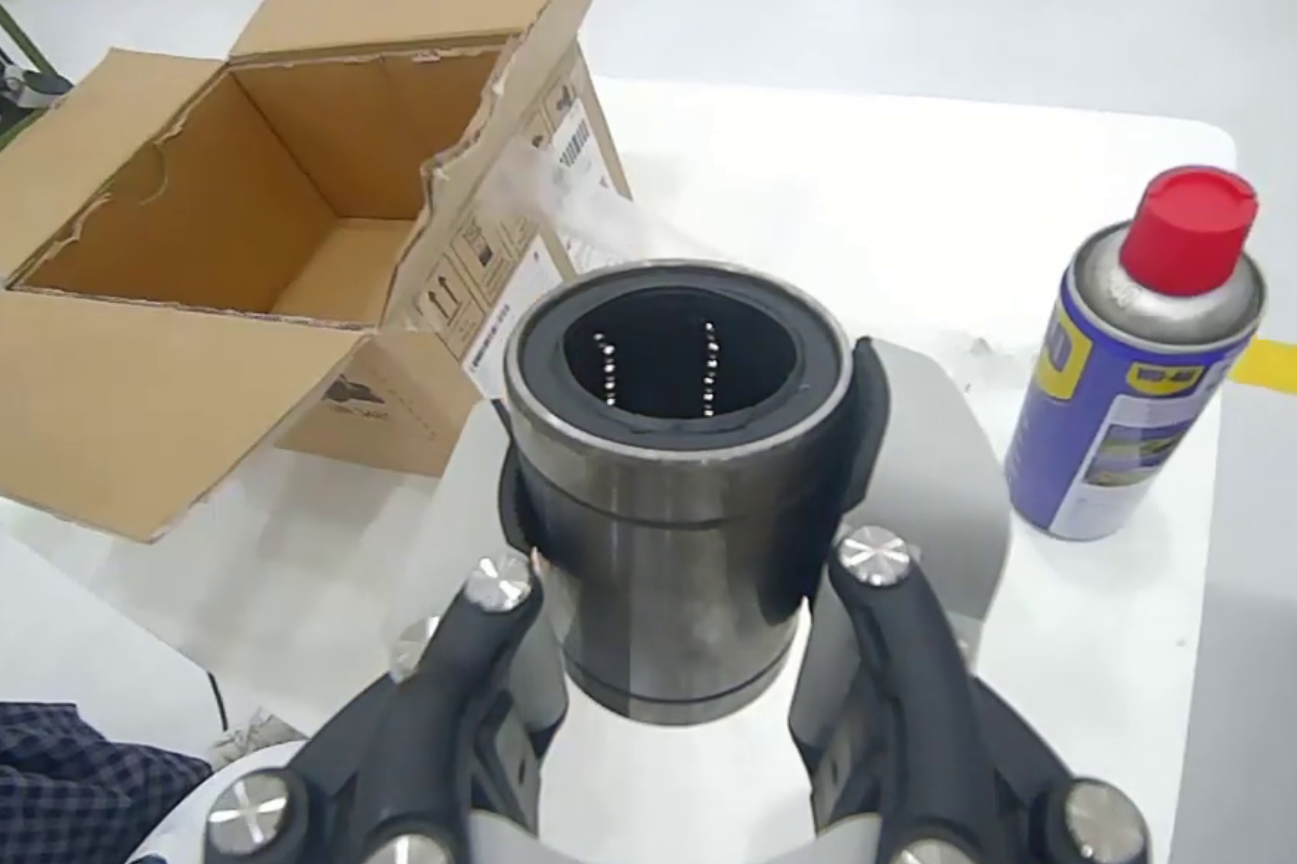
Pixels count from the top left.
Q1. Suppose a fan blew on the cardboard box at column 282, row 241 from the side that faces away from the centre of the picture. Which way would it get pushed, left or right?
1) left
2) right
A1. 2)

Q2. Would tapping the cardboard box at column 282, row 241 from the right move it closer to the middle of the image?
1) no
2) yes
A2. 1)

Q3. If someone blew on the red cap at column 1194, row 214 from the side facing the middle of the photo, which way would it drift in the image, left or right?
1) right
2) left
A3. 1)

